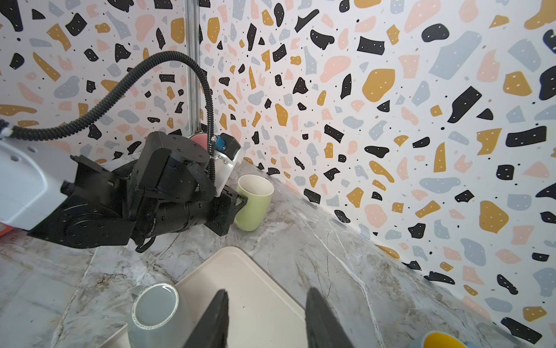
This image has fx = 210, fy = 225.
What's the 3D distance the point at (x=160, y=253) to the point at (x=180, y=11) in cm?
64.4 centimetres
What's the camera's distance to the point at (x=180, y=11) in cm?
63.4 centimetres
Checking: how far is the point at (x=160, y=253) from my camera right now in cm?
41.1 centimetres
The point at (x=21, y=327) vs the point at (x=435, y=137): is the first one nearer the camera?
Yes
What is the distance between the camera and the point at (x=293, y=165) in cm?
65.6 centimetres
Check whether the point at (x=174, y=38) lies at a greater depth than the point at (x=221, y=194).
Yes
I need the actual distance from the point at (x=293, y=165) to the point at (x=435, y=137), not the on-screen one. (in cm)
34.6 centimetres
